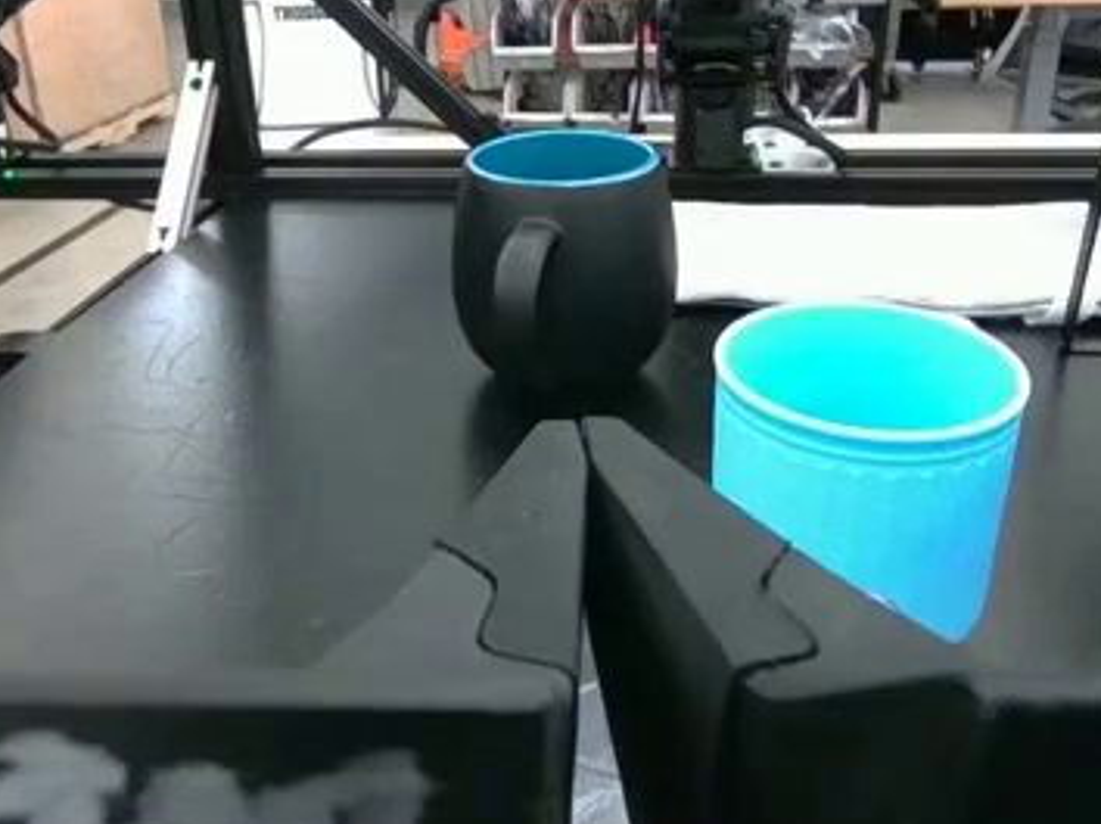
<question>The navy mug @ (567, 262): how wide?</question>
<answer>About 3.9 inches</answer>
